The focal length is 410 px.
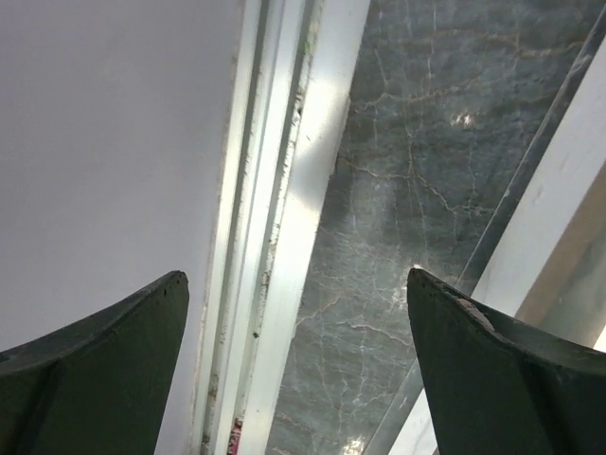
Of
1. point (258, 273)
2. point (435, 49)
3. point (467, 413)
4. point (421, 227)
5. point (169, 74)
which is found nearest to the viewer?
point (467, 413)

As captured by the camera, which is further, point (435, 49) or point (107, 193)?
point (107, 193)

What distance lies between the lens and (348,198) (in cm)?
17.2

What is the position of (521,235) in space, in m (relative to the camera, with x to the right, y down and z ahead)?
(0.079, 0.003, 0.147)

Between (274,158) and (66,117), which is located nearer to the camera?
(66,117)

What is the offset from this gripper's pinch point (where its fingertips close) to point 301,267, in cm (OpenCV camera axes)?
(0.2, 0.0, 4.5)

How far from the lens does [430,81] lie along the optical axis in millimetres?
145

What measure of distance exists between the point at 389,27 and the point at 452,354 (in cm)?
11.2

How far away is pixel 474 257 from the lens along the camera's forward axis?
15.7 cm

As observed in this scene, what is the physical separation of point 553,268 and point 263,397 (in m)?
0.172

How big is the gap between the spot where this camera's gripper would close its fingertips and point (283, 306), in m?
0.069

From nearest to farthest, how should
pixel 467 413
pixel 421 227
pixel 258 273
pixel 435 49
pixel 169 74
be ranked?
pixel 467 413, pixel 435 49, pixel 421 227, pixel 169 74, pixel 258 273

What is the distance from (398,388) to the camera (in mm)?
189

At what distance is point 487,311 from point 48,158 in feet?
0.503

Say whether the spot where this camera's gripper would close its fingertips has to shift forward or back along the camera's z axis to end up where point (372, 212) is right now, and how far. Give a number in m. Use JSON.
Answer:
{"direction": "forward", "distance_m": 0.020}

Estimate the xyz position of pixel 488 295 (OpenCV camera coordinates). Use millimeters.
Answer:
(72, 26, 158)

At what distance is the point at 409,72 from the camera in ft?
0.484

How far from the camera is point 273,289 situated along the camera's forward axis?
22.3 cm

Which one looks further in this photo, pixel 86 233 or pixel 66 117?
pixel 86 233

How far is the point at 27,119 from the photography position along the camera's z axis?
137 mm

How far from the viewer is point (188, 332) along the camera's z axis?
0.937 feet

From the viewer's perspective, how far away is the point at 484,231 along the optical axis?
152 millimetres

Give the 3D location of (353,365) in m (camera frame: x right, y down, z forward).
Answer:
(0.024, 0.066, 0.196)

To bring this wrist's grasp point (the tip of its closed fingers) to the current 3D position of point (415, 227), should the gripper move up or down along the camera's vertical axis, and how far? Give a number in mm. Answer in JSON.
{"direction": "up", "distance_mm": 19}

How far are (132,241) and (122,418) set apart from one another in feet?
0.414

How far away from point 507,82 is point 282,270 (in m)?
0.129

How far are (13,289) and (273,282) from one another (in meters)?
0.117
